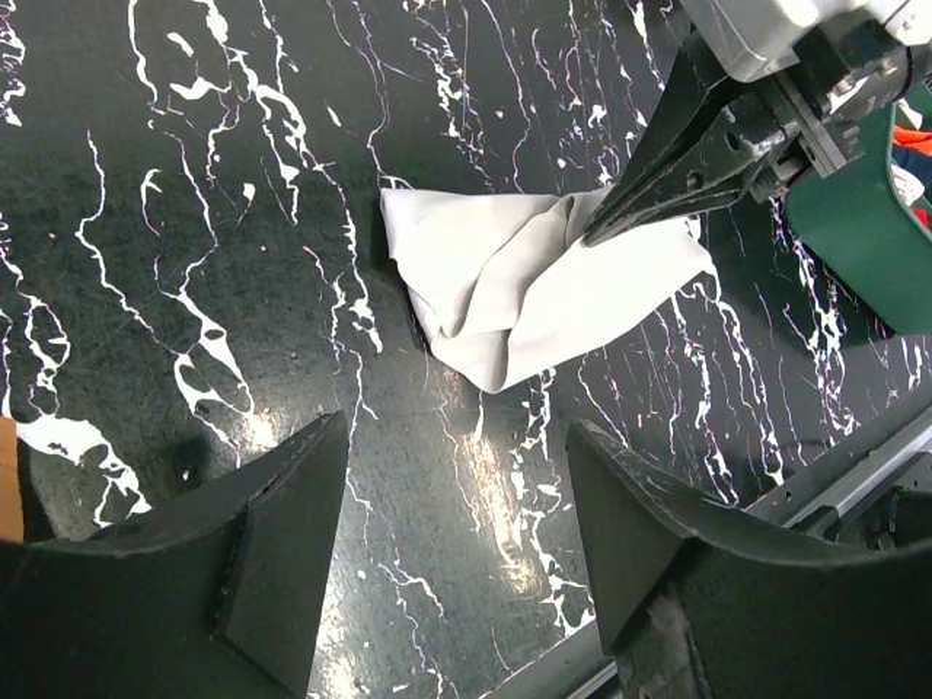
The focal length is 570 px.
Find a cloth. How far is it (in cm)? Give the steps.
Pixel: (513, 299)
Endpoints: (547, 195), (547, 366)
Span in the image = 366 − 195 = 171 px
Actual span ≈ 10.0 cm
Depth = focal length × actual span ÷ span in the image = 570 × 10.0 ÷ 171 = 33.3 cm
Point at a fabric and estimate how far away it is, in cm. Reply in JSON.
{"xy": [907, 159], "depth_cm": 45.8}
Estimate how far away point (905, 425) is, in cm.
53.8
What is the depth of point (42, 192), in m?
0.209
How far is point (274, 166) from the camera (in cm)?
25.6
